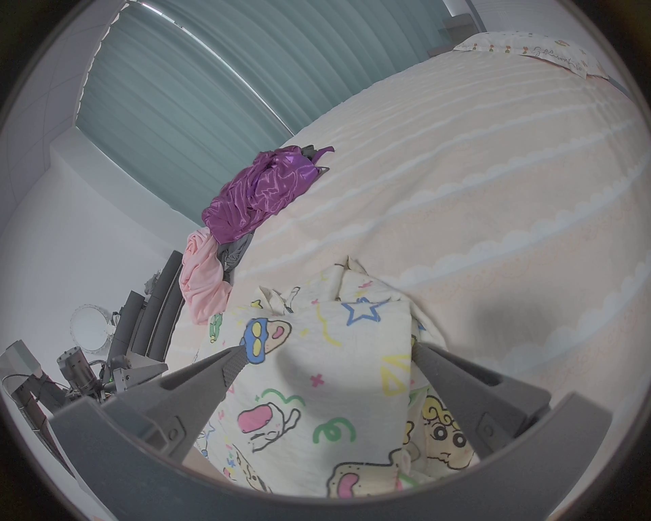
At what distance from the camera does the surface at (417, 215) appear?
a. 6.1 inches
b. 9.2 inches
Answer: a
In terms of distance from the camera, by what margin does the surface at (290, 156) exceed the surface at (331, 382)?
a. 11.1 inches
b. 6.1 inches
c. 20.0 inches
Answer: a
From the camera's viewpoint, is the surface at (452, 271) closer in than the surface at (210, 291)?
a. Yes
b. No
Answer: a
the depth at the surface at (267, 235)?
a. 3.6 inches
b. 13.5 inches
c. 26.1 inches
d. 7.0 inches
Answer: b
Distance of the surface at (262, 228) from the lens?
a. 3.7 inches
b. 7.5 inches
c. 30.5 inches
d. 15.1 inches
Answer: d
How far are the surface at (262, 228) and the surface at (290, 156) from each other?
a. 7.0 inches
b. 4.9 inches
Answer: a
